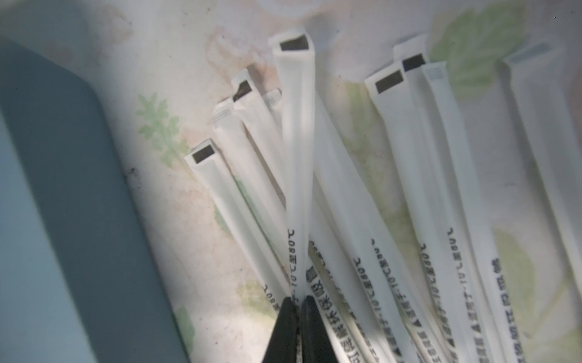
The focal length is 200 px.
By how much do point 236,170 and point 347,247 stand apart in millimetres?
64

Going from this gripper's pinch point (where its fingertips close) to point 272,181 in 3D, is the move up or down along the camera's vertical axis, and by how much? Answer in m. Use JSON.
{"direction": "up", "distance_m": 0.054}

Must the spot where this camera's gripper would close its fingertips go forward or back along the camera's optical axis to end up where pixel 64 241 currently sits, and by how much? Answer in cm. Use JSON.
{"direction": "back", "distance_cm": 1.7}

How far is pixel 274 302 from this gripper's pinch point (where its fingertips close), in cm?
1.6

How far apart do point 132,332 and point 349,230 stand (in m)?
0.109

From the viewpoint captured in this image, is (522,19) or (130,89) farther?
(130,89)

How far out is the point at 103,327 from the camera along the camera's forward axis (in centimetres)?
8.3

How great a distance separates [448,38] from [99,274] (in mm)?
175

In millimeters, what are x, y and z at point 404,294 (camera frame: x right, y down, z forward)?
(53, 47, 97)

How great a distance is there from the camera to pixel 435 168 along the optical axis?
8.9 cm

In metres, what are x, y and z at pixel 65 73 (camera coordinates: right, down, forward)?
(-0.108, -0.050, 0.097)

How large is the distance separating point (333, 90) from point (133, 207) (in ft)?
0.390

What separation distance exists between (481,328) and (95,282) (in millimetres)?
168

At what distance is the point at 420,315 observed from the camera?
98 millimetres

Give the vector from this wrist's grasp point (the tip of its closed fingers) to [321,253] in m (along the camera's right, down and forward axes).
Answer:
(0.013, -0.022, 0.003)

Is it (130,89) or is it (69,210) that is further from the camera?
(130,89)

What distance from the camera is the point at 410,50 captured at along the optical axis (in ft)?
0.285

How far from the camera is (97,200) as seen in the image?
0.095 metres

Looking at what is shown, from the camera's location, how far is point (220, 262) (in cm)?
10.9

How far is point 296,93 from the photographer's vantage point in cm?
9.0

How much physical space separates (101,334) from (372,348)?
0.119 m

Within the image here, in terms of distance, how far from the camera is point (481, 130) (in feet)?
0.287

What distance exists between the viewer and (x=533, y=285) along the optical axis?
93 millimetres

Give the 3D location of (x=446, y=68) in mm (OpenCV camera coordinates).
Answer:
(65, -47, 86)
